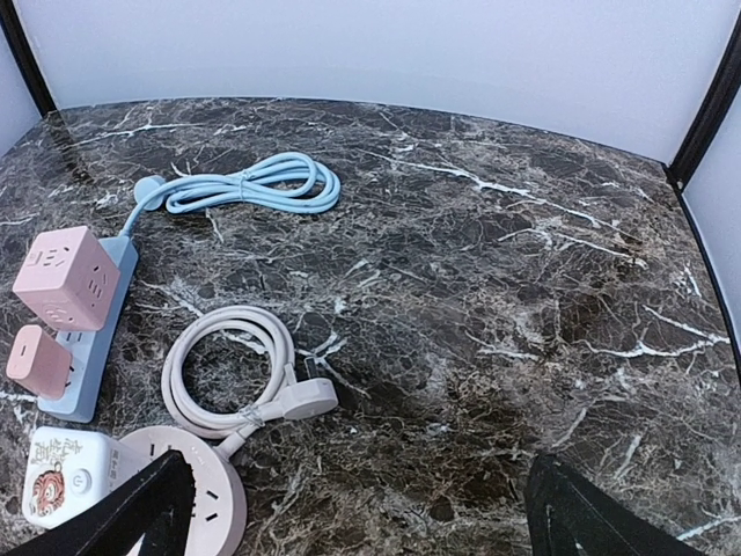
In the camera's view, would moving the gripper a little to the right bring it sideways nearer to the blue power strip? No
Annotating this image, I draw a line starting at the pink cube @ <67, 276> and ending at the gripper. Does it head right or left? Right
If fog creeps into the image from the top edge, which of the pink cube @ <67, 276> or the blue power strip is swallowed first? The pink cube
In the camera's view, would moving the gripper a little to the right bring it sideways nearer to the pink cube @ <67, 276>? No
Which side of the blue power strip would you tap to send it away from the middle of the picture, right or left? Right
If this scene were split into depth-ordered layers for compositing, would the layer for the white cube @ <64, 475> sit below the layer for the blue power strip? No
